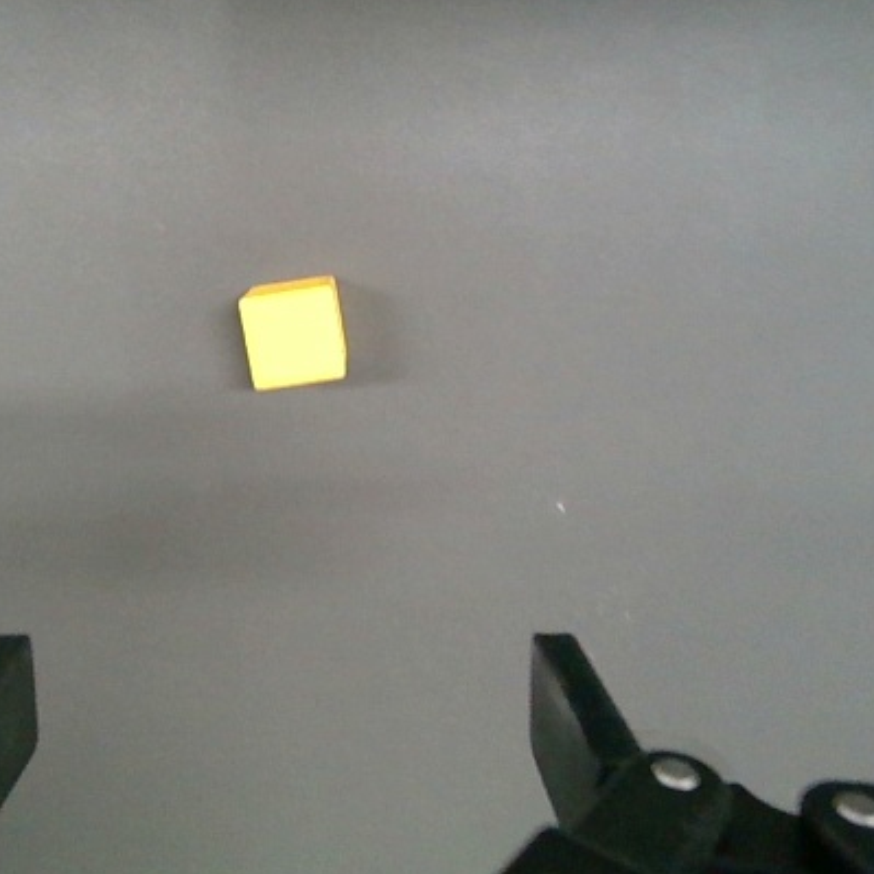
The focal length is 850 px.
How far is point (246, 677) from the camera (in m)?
0.546
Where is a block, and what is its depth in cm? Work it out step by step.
Position in the image: (294, 327)
Edge pixels: (285, 283), (301, 383)
Size in the image = √((301 - 285)² + (383 - 283)²) = 101 px
Actual size ≈ 5.3 cm
Distance from the camera = focal length · actual size / size in the image = 850 · 5.3 / 101 = 44.6 cm
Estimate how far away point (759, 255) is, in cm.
48.0
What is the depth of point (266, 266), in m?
0.491
